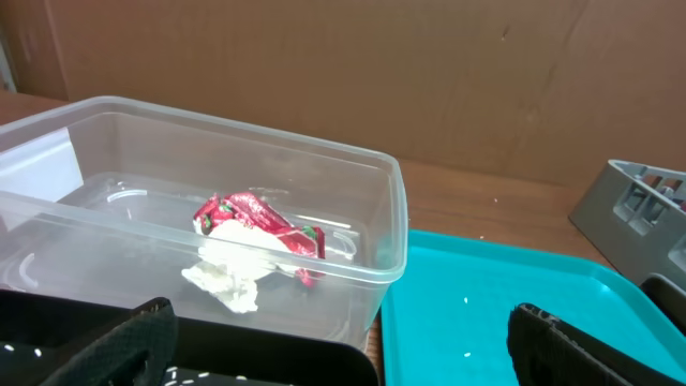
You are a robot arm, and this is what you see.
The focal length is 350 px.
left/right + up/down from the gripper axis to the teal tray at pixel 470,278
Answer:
right 13.6 cm, down 17.4 cm
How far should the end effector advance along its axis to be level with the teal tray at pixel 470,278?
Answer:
approx. 22.6 cm
